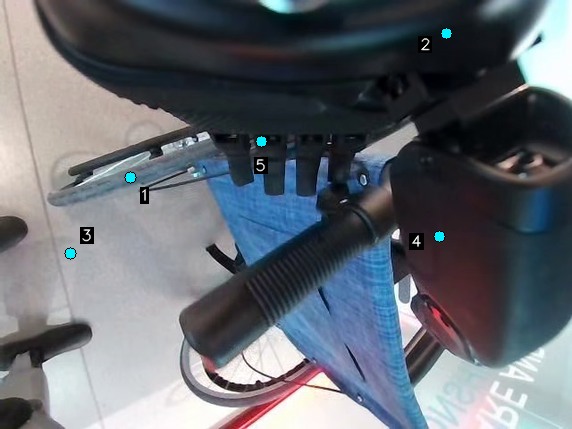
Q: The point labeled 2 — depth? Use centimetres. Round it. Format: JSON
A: {"result_cm": 5}
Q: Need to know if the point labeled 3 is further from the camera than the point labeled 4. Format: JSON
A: {"result": true}
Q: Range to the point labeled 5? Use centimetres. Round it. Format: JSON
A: {"result_cm": 10}
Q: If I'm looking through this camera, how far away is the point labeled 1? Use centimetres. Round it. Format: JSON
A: {"result_cm": 30}
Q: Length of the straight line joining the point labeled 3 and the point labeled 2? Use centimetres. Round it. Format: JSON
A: {"result_cm": 82}
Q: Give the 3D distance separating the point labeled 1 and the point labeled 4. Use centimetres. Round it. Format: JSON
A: {"result_cm": 33}
